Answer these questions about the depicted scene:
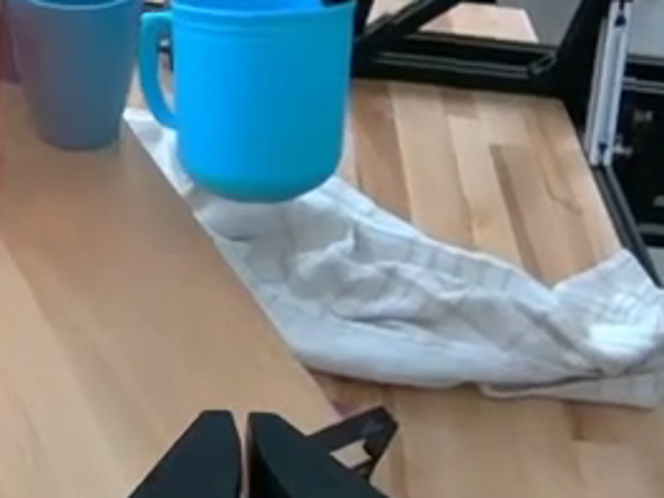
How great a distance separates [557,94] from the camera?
916 mm

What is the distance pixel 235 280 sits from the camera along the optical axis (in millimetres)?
431

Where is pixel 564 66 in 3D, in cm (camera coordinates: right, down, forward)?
(22.9, -18.3, 89.7)

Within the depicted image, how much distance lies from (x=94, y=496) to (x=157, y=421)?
0.046m

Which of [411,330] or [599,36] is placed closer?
[411,330]

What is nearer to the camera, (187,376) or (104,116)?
(187,376)

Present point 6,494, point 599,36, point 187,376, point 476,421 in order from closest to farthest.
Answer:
point 6,494
point 187,376
point 476,421
point 599,36

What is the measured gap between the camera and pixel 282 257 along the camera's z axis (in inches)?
25.34

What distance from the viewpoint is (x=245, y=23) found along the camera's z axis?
0.357 metres

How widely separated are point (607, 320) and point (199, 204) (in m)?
0.311

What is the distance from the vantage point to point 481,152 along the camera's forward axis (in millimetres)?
823

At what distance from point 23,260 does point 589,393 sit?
0.408 meters

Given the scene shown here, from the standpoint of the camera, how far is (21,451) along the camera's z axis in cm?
32.6

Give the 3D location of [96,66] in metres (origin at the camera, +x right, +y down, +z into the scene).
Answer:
(-0.129, -0.100, 0.440)

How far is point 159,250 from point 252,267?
0.201 metres

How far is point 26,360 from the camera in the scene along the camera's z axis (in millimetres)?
361

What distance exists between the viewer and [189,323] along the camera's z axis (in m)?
0.400

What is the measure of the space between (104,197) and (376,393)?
24.3cm

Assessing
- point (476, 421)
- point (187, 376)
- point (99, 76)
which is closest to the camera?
point (187, 376)

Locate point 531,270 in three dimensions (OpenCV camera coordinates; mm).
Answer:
(160, 19, 715)

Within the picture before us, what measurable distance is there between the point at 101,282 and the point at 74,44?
0.421ft

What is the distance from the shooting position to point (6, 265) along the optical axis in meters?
0.405

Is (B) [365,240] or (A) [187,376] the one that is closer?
(A) [187,376]
